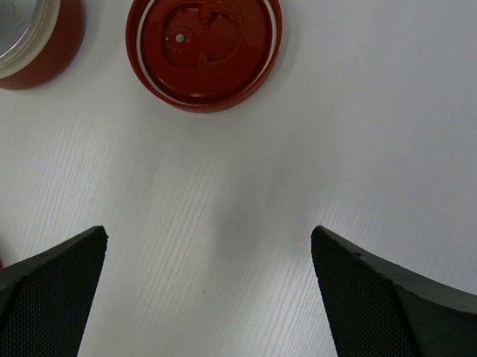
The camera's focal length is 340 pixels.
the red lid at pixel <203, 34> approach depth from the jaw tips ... 0.18 metres.
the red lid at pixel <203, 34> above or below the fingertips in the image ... Above.
